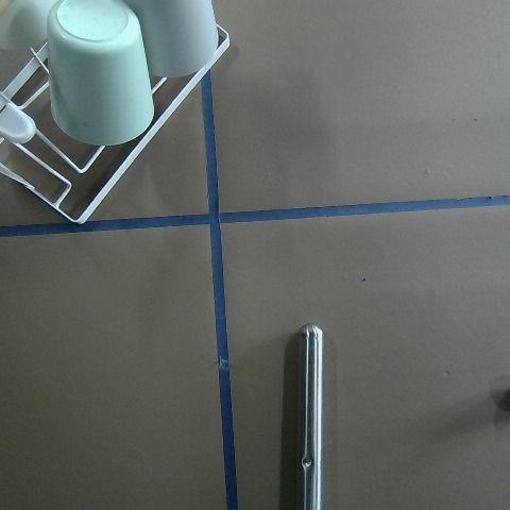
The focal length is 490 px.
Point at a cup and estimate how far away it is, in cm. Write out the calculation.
Position in the image: (100, 89)
Edges: (49, 74), (146, 69)
Apparent size = √((146 − 49)² + (74 − 69)²) = 97 px
Real size ≈ 6.5 cm
Depth = focal length × real size ÷ apparent size = 490 × 6.5 ÷ 97 = 32.8 cm
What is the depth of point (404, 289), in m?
0.462
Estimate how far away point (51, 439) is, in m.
0.436
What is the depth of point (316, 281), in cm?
45.9
